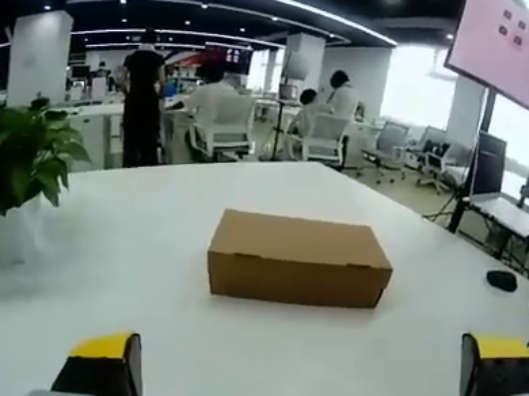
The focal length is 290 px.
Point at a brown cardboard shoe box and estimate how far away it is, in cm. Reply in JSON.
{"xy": [271, 258], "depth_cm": 42.7}
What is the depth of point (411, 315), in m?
0.476
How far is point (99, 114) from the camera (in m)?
2.322
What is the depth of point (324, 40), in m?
5.937
